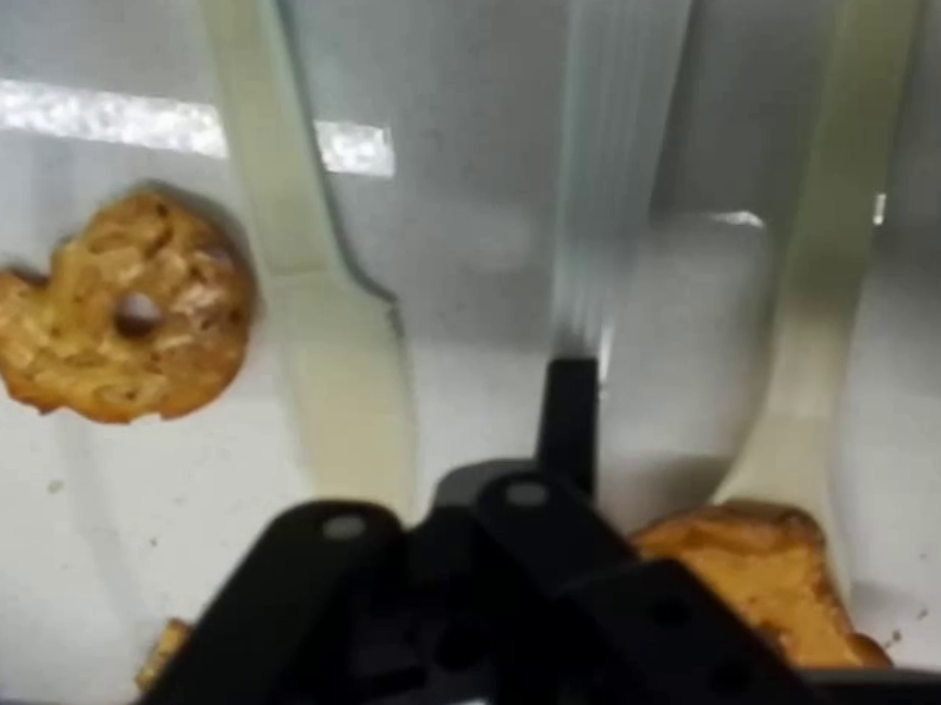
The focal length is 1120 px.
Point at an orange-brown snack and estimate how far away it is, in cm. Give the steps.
Pixel: (94, 358)
Edge pixels: (73, 239), (166, 418)
Apparent size = √((166 − 73)² + (418 − 239)²) = 202 px
Actual size ≈ 2.9 cm
Distance = focal length × actual size / apparent size = 1120 × 2.9 / 202 = 16.1 cm
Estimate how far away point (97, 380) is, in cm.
16.3
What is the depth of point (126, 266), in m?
0.157
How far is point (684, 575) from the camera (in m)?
0.099
